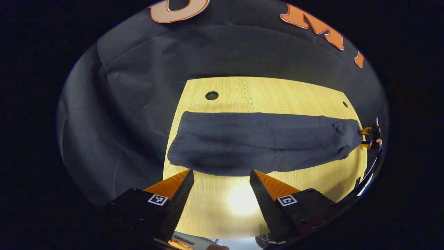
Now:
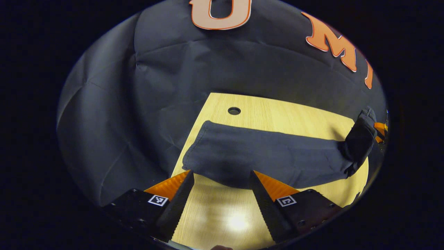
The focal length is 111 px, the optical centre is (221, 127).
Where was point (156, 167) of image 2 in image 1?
[155, 161]
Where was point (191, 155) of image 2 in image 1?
[174, 151]
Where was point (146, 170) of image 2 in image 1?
[146, 169]
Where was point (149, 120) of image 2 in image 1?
[136, 120]
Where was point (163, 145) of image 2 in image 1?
[155, 141]
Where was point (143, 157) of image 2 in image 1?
[140, 157]
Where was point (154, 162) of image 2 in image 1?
[152, 159]
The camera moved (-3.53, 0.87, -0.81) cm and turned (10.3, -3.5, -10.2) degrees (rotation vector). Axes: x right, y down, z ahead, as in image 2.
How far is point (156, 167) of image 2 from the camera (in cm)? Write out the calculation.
Match in image 1: (155, 161)
Lens distortion: too large to triangulate
Depth by eye ≈ 64.6 cm
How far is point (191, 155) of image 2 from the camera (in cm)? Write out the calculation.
Match in image 1: (174, 151)
Lens distortion: too large to triangulate
Depth by eye ≈ 21.8 cm
